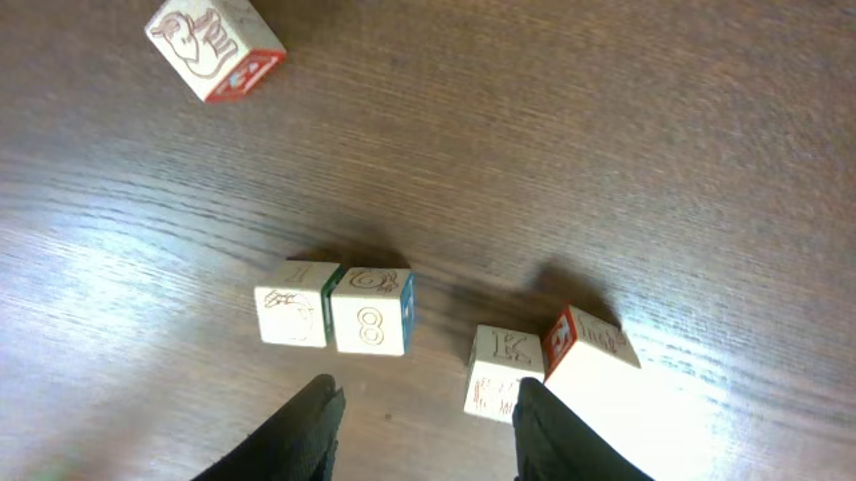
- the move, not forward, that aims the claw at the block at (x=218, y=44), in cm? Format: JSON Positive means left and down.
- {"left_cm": 7.4, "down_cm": -7.0}
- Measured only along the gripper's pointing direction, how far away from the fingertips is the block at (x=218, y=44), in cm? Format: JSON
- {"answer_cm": 9.7}
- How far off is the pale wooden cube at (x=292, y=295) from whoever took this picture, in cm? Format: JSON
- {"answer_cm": 18.9}
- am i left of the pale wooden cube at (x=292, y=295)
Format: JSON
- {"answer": false}
